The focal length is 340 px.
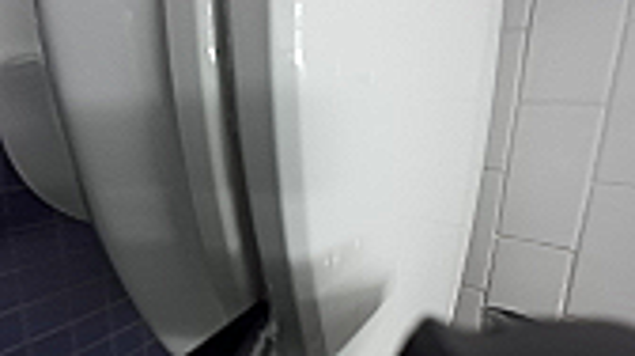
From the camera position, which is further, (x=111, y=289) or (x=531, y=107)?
(x=111, y=289)

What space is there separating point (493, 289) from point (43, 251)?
617 mm

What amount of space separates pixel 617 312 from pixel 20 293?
0.74m

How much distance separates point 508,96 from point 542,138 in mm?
66

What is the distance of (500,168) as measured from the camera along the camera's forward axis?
1.455 ft

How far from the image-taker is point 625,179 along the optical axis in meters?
0.38

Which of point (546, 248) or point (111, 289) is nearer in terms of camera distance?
point (546, 248)

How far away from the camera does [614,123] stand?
373 mm

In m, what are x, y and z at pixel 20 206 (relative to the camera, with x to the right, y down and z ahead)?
(-0.373, 0.024, 0.430)

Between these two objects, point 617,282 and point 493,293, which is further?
point 493,293

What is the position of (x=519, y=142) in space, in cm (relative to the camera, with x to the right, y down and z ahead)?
(26.2, -5.7, 42.8)

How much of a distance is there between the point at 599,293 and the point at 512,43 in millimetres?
320

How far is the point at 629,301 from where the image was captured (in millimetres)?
387

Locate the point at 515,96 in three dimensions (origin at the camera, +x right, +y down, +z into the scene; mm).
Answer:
(255, -114, 423)

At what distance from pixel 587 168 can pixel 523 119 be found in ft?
0.29

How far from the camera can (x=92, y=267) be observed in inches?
20.05

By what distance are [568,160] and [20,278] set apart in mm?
702

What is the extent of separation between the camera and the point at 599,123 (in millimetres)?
381

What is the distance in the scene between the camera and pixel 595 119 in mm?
382

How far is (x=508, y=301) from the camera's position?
1.509 feet

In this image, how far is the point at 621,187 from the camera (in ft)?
1.24
